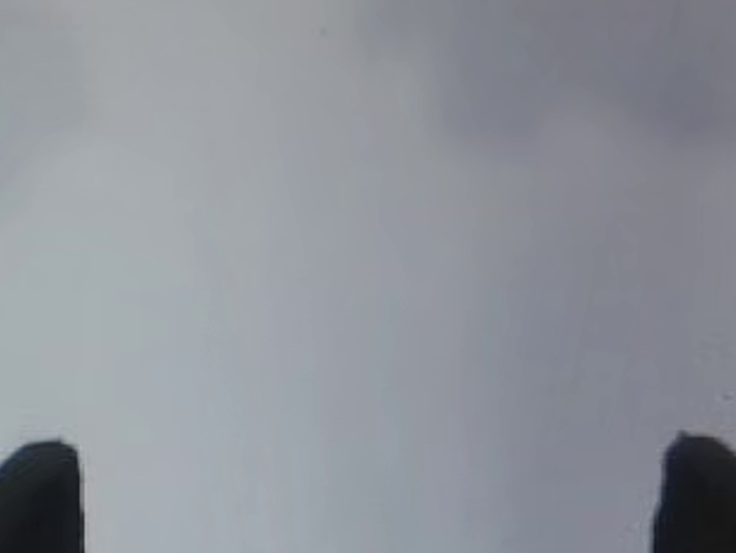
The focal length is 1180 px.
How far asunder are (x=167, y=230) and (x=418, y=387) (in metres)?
0.070

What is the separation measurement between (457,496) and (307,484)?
0.117ft

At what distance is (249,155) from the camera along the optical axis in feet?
0.912

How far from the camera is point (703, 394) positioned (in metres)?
0.290

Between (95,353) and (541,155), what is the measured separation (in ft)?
0.379

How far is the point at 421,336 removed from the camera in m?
0.284

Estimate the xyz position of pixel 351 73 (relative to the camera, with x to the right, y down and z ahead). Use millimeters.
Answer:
(-4, -48, 279)

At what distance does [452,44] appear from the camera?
0.922 feet

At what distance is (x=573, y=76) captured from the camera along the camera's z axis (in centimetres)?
28.4

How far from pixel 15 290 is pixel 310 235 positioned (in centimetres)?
6.9

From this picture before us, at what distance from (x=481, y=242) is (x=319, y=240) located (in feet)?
0.127

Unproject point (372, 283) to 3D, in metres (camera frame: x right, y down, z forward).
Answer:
(0.001, 0.002, 0.282)

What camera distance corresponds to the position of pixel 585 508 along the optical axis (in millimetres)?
289

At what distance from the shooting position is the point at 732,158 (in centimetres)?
28.8

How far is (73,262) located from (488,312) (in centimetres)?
9.9

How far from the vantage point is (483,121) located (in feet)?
0.927

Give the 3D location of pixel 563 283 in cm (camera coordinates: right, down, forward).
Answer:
(4.7, 0.2, 28.6)

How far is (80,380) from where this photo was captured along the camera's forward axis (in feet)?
0.909
